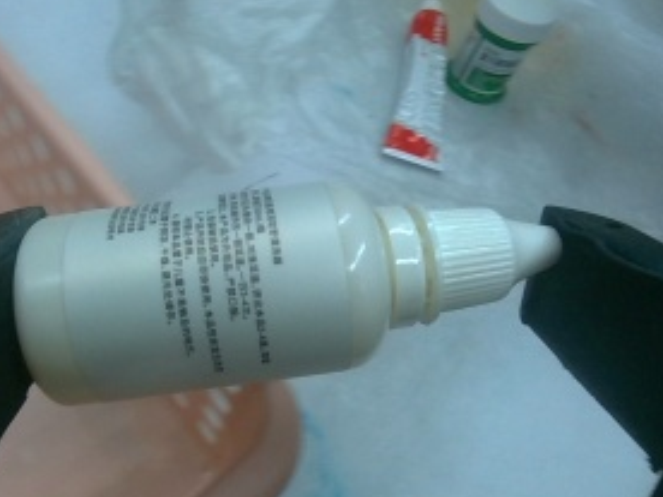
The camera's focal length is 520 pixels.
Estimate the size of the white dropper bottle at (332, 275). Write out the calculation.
Physical size ≈ 7.8 cm
Endpoints: (18, 315), (559, 247)
Size in pixels = √((559 − 18)² + (315 − 247)²) = 545 px
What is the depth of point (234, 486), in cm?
10.4
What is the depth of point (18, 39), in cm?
27.6
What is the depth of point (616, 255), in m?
0.069
